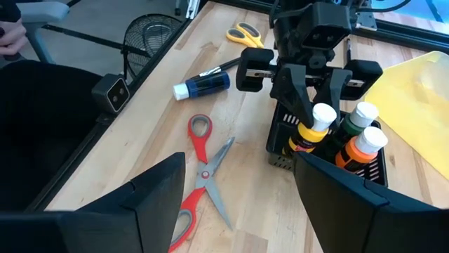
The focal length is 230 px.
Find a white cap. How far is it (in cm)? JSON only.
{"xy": [372, 140], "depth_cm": 25.7}
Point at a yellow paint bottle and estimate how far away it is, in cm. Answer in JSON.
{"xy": [307, 137], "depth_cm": 27.5}
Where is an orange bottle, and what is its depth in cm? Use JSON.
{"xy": [358, 153], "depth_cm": 27.4}
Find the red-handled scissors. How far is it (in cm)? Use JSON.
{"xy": [205, 183], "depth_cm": 31.0}
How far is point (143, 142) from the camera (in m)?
0.345
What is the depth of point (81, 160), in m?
0.318
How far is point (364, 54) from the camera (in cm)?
53.4
